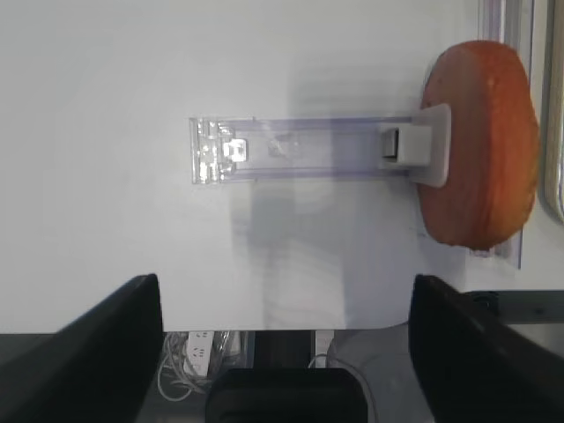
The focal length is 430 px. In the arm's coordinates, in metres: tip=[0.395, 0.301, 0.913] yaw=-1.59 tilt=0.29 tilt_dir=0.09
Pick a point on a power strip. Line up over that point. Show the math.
Power strip: pixel (204, 352)
Where the gripper would land: (290, 218)
Offset right in the image ≈ -0.055 m
Offset up in the image ≈ -0.086 m
Image right, in the arm's axes = (cos(yaw), sin(yaw)) = (cos(-1.59), sin(-1.59)) = (-0.019, -1.000)
Image up, in the arm's axes = (-sin(yaw), cos(yaw)) = (1.000, -0.019)
Move = offset right * image right + offset up * image up = -0.055 * (-0.019, -1.000) + (-0.086) * (1.000, -0.019) = (-0.085, 0.057) m
New position = tip + move = (0.395, 0.301) + (-0.085, 0.057) = (0.310, 0.358) m
Length of the move = sqrt((-0.085)^2 + 0.057^2) = 0.102 m
Lined up to begin with (within 0.02 m)? 0.102 >= 0.02, so no
